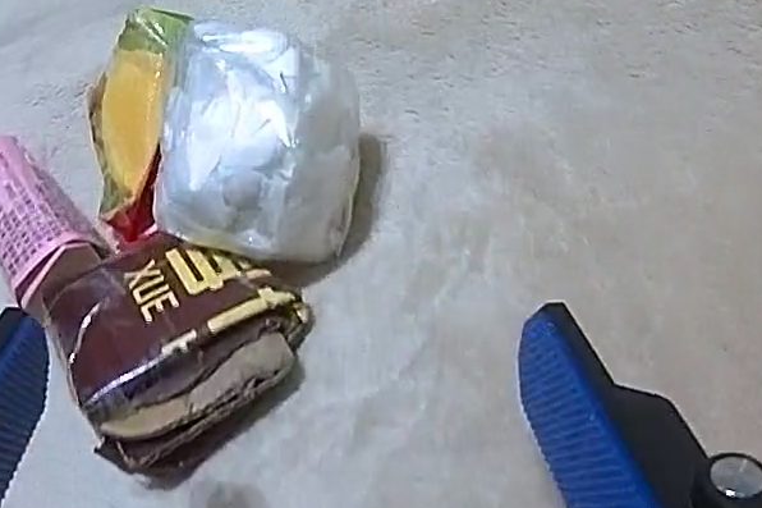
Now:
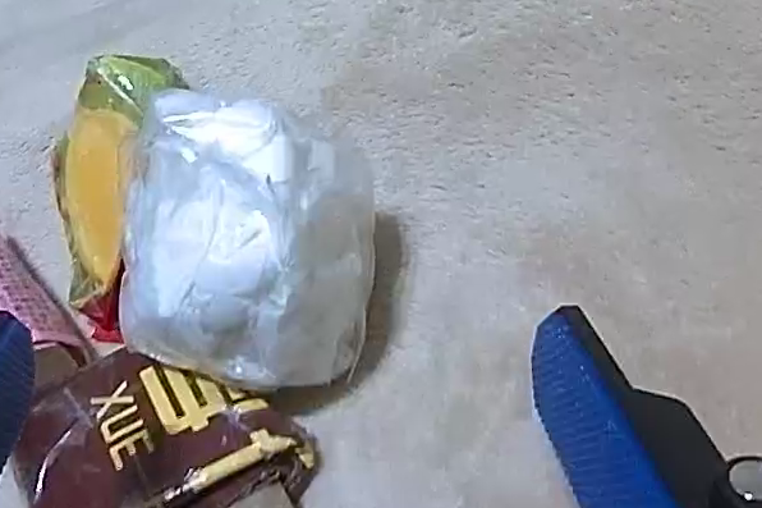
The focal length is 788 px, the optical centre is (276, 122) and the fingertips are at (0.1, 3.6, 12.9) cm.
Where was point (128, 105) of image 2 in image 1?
[161, 45]
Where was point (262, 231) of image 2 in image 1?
[275, 117]
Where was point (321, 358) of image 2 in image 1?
[316, 230]
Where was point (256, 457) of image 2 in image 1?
[262, 307]
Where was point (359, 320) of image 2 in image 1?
[346, 207]
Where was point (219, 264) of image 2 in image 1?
[240, 144]
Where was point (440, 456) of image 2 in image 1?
[410, 305]
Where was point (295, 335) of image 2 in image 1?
[297, 205]
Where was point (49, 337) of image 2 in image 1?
[83, 238]
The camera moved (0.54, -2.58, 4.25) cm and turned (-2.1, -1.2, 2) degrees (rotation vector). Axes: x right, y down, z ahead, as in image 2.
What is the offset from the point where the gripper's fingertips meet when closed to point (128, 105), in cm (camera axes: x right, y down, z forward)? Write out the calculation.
In image 1: (161, 45)
Lens distortion: small
Without the rotation = (161, 45) rotated by (2.1, 1.2, -2) degrees = (174, 20)
Shift in y = 20 - 105 = -85 px
Pixels from centre = 20 - 122 = -102 px
Depth = (focal length × move down - pixels from centre × move ahead) / shift = (788 × (-2.58) - (-102) × 4.25) / (-85) = (-2033.04 - (-433.5)) / (-85) = -1599.54 / (-85) = 18.8 cm
Right of the camera = (x - centre x) × depth / focal length = (128 - 276) × 18.8 / 788 = -3.5 cm
Down from the camera = (y - centre y) × depth / focal length = (105 - 122) × 18.8 / 788 = -0.4 cm
From the fingertips = (right, down, depth) - fingertips = (-3.5, -0.4, 18.8) - (0.1, 3.6, 12.9) = (-3.6, -4.0, 5.9) cm
Between the fingers? no
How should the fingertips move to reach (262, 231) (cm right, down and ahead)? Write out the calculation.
In image 1: (275, 117)
Lens distortion: small
Without the rotation = (275, 117) rotated by (2.1, 1.2, -2) degrees = (291, 88)
Shift in y = 88 - 231 = -143 px
Pixels from centre = 88 - 122 = -34 px
Depth = (focal length × move down - pixels from centre × move ahead) / shift = (788 × (-2.58) - (-34) × 4.25) / (-143) = (-2033.04 - (-144.5)) / (-143) = -1888.54 / (-143) = 13.2 cm
Right of the camera = (x - centre x) × depth / focal length = (262 - 276) × 13.2 / 788 = -0.2 cm
Down from the camera = (y - centre y) × depth / focal length = (231 - 122) × 13.2 / 788 = 1.8 cm
From the fingertips = (right, down, depth) - fingertips = (-0.2, 1.8, 13.2) - (0.1, 3.6, 12.9) = (-0.3, -1.8, 0.3) cm
Between the fingers? maybe
